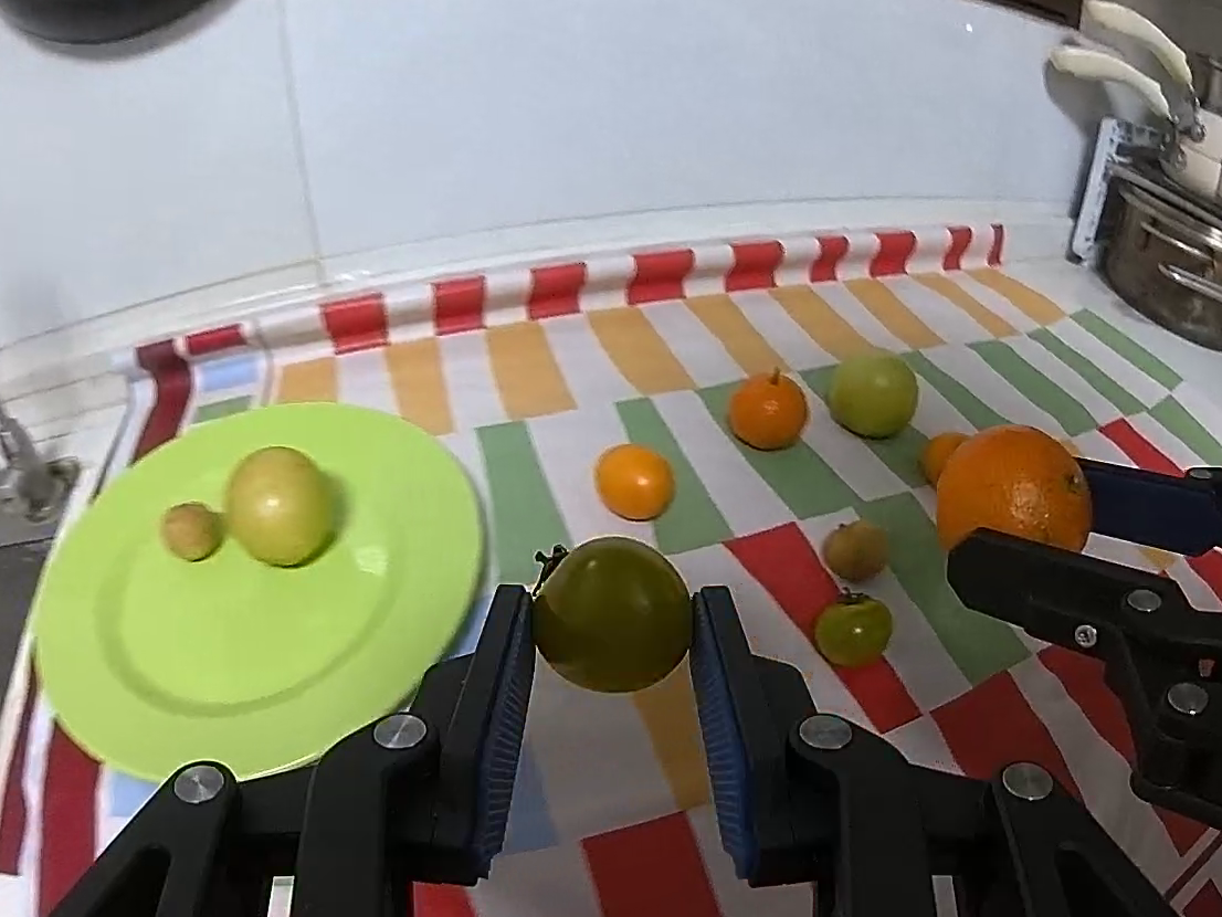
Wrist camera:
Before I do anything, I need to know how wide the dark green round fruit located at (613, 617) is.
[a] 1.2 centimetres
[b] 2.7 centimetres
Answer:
[b] 2.7 centimetres
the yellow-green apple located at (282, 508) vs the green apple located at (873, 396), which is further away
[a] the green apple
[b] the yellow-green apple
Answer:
[a] the green apple
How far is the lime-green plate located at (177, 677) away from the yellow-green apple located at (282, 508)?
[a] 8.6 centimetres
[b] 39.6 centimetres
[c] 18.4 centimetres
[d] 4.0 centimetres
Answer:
[a] 8.6 centimetres
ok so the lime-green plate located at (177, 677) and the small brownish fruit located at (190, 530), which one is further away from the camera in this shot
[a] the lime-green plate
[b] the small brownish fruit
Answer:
[b] the small brownish fruit
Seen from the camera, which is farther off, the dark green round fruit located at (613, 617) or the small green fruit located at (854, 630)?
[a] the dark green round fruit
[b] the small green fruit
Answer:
[b] the small green fruit
